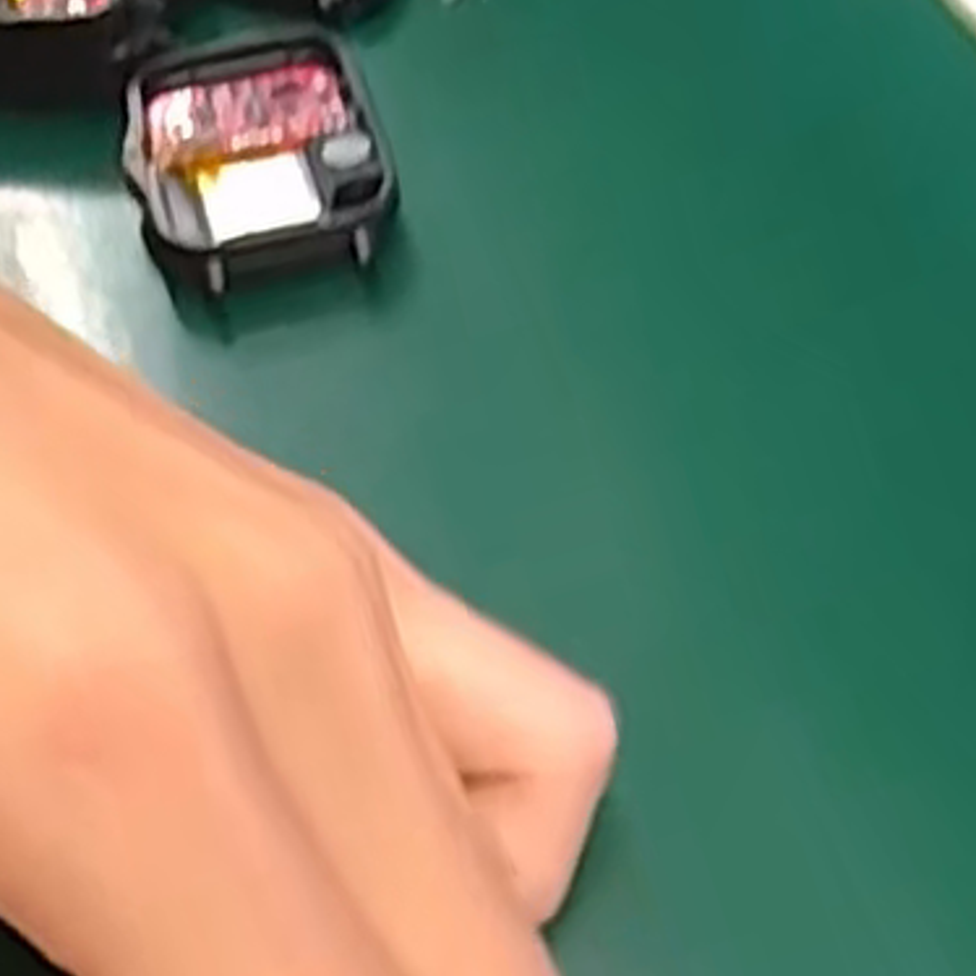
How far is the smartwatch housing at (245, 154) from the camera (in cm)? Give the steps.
Opposite edges: (122, 170), (394, 170)
Actual size ~ 4.2 cm
Size in pixels = 394 - 122 = 272 px
Focal length ~ 1720 px
Depth = focal length * actual size / size in pixels = 1720 * 4.2 / 272 = 26.6 cm
